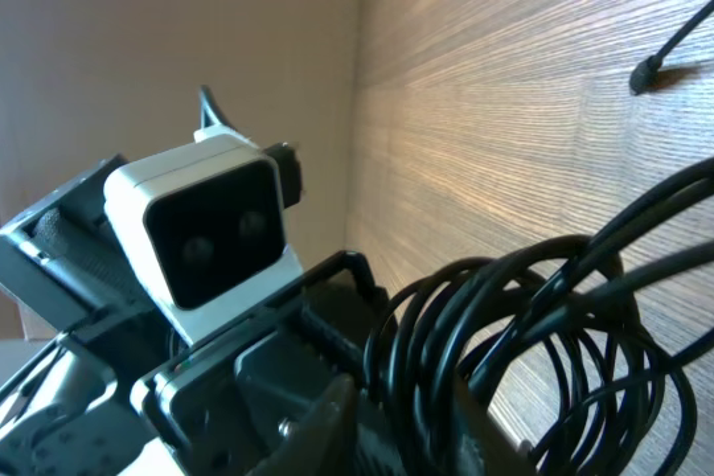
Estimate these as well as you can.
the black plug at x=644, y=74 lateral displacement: 4.3in right
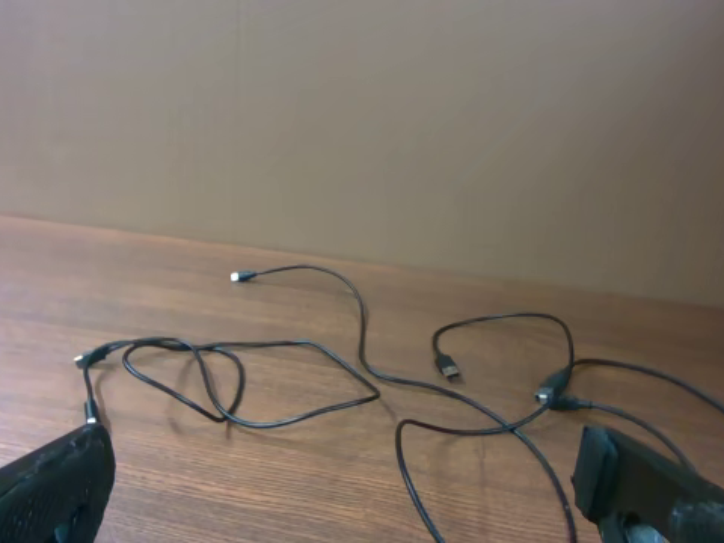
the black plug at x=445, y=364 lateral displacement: 3.2in right
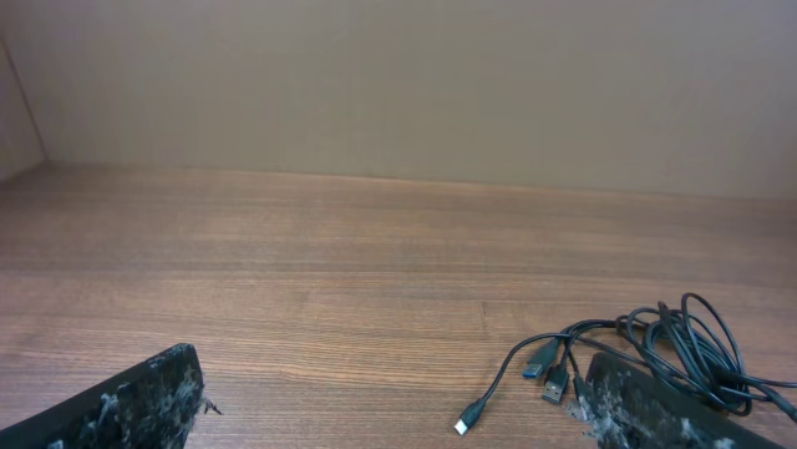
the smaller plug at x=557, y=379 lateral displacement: 4.7in right
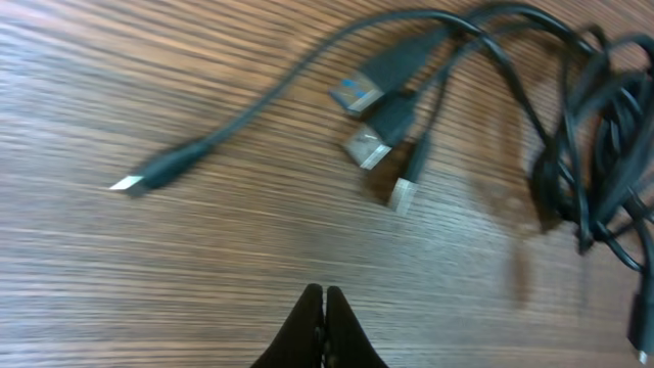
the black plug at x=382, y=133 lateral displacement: 0.8in right
